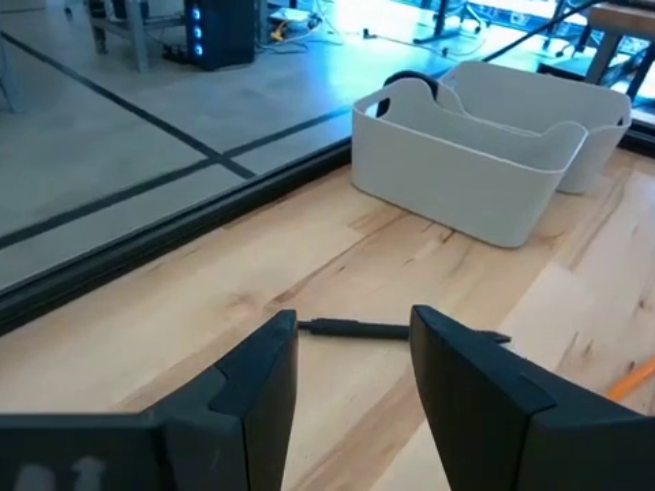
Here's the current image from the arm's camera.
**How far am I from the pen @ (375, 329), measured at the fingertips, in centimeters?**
19.4

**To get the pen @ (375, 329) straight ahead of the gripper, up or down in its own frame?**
down

